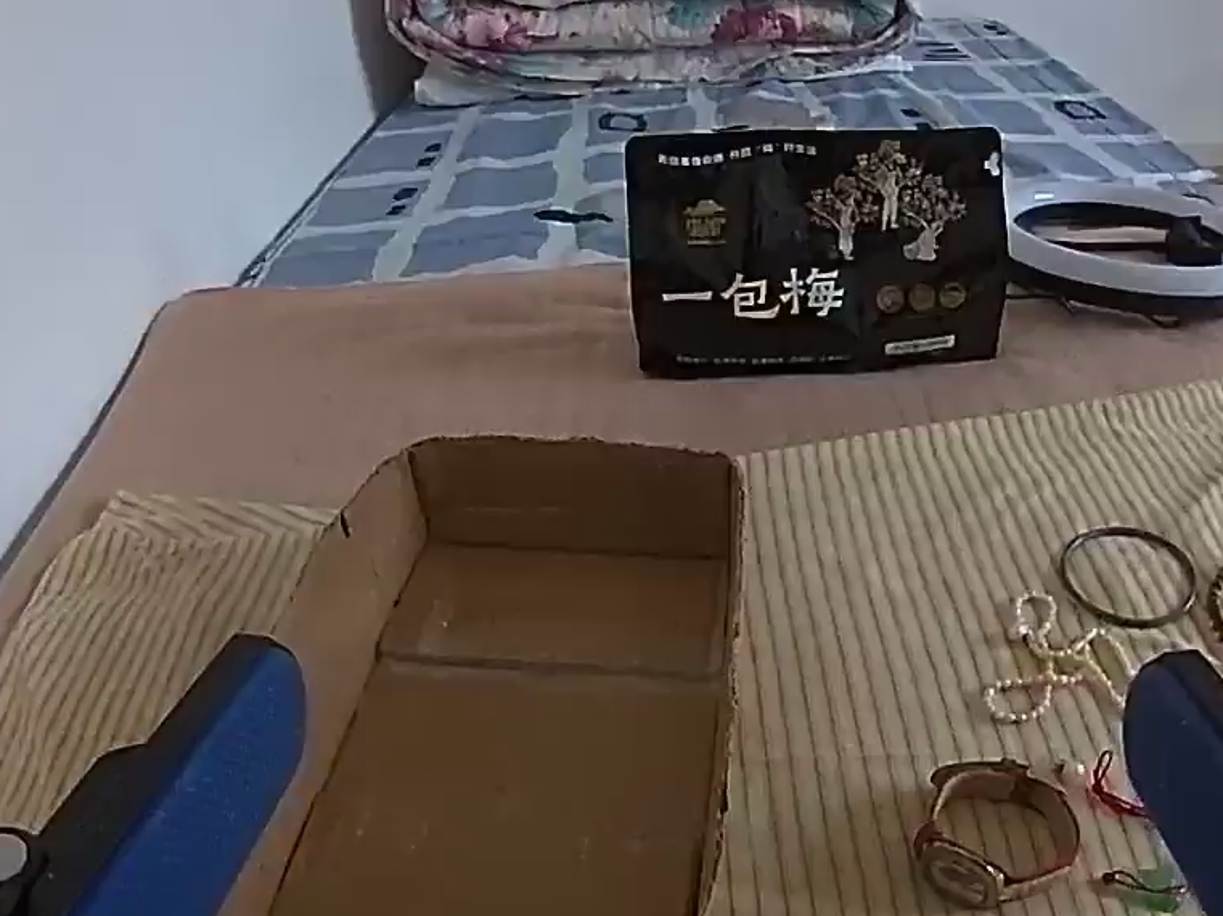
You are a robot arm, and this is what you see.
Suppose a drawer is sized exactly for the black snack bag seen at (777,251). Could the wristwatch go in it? Yes.
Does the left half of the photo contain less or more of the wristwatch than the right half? Less.
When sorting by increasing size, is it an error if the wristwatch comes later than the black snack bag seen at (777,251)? Yes.
